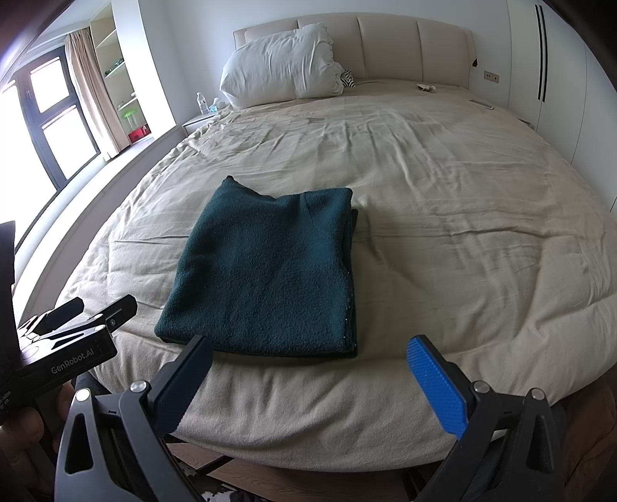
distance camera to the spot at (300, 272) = 0.265 m.
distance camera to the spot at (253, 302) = 0.250 m.
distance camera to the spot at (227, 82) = 0.883 m.
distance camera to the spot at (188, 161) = 0.624 m.
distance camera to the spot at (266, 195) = 0.425 m.
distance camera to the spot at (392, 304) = 0.253 m.
